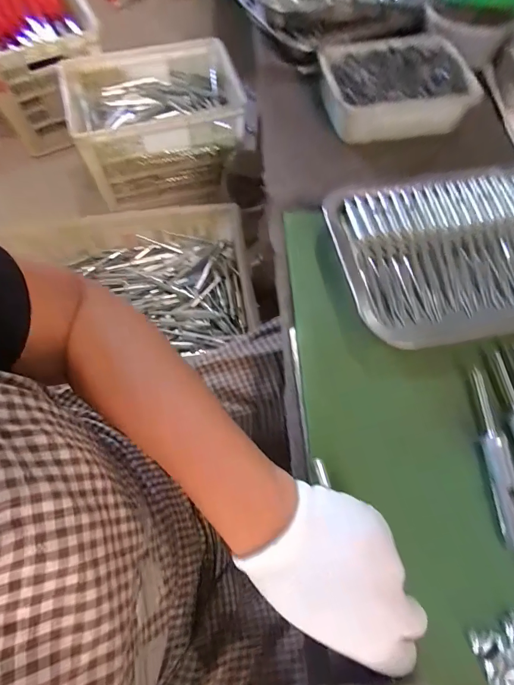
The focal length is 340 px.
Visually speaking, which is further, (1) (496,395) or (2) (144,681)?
(1) (496,395)

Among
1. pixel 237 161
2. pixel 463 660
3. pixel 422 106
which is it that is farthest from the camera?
pixel 237 161

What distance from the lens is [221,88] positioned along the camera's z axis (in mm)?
1119

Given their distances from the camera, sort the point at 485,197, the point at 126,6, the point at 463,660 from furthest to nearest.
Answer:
1. the point at 126,6
2. the point at 485,197
3. the point at 463,660

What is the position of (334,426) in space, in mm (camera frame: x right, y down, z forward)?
(82, 93, 358)

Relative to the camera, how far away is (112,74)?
3.462 feet

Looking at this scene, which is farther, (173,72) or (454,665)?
(173,72)

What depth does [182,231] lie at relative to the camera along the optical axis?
79.1 centimetres

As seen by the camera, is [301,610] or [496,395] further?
[496,395]

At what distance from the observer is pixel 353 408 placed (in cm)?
35.3

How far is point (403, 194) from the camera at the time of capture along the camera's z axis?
0.38m

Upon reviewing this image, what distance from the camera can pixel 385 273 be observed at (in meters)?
0.36

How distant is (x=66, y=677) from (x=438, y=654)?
281 mm

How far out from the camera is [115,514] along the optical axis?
0.19 meters

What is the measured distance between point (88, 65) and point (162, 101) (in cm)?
21.0

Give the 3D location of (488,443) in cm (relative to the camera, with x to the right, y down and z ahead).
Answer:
(19.3, 8.7, 28.1)

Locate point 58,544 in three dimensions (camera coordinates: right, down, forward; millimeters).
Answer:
(-90, 92, 143)

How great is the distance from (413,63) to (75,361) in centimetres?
53.8

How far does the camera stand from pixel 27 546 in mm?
135

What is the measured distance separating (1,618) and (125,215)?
2.468 feet

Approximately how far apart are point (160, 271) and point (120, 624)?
709mm

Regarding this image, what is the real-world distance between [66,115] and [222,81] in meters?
0.49

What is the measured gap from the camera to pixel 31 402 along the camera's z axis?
0.578 feet
